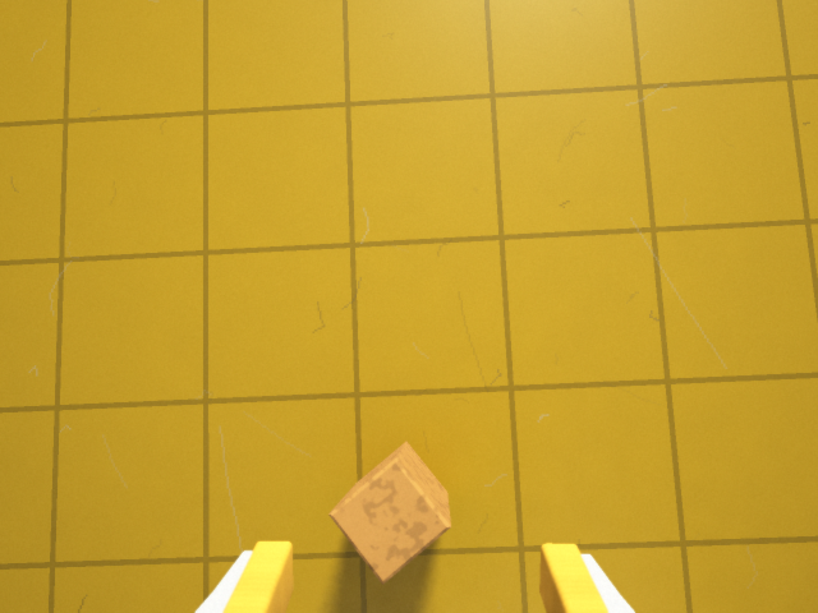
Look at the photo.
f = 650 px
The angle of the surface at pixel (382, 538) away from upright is 90°.
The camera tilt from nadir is 8°.
